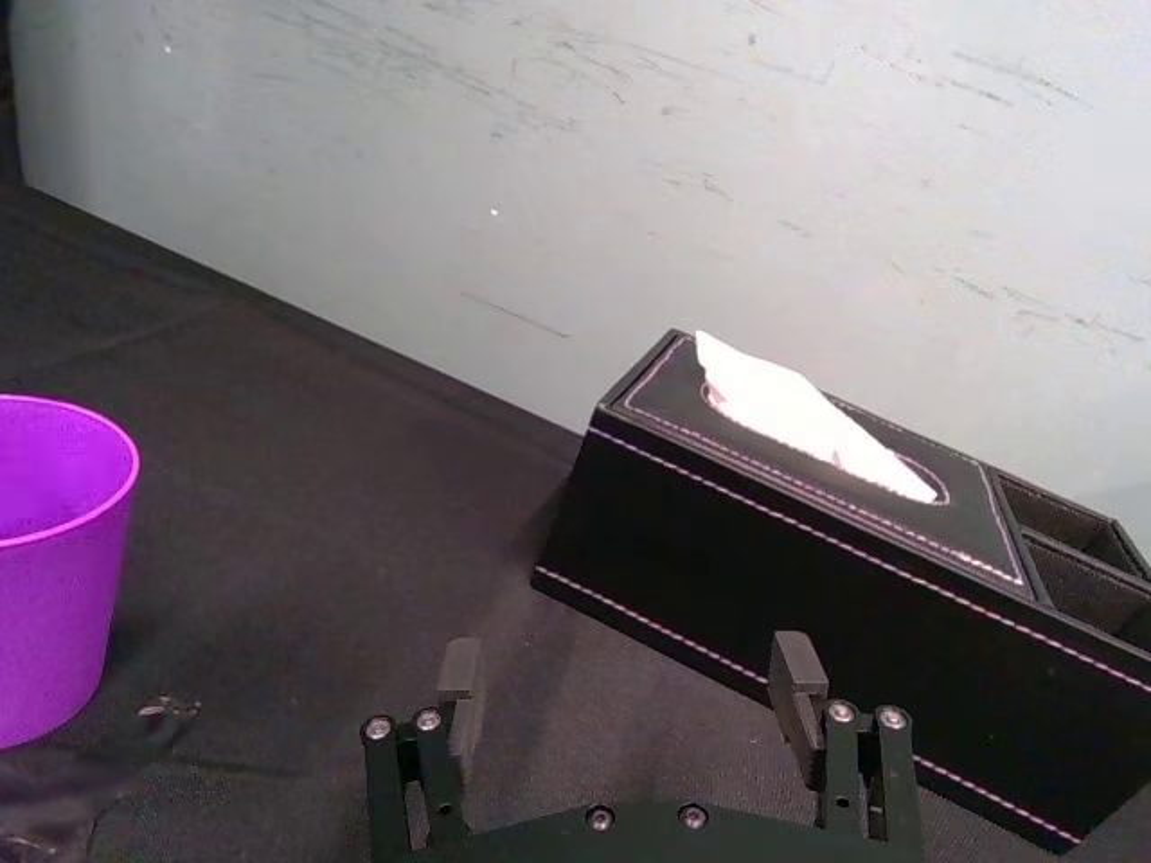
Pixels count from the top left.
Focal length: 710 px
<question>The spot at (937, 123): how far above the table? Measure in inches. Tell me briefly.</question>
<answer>Its height is 9.3 inches.</answer>
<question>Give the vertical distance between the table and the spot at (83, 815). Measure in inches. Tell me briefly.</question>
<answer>It's 0.0 inches up.</answer>
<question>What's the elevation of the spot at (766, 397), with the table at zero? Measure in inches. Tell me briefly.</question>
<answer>Its height is 4.1 inches.</answer>
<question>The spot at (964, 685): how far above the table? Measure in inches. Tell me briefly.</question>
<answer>It's 2.1 inches up.</answer>
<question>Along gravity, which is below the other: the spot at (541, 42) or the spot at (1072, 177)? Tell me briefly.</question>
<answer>It's the spot at (541, 42).</answer>
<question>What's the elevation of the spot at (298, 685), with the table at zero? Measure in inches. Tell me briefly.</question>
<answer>It's 0.0 inches up.</answer>
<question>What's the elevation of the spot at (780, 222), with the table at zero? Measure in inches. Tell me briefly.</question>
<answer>It's 5.1 inches up.</answer>
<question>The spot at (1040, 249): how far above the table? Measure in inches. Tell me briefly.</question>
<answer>Its height is 7.1 inches.</answer>
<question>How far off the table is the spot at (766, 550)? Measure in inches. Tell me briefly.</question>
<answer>It's 2.7 inches up.</answer>
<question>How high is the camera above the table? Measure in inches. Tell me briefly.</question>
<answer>The camera is at 8.2 inches.</answer>
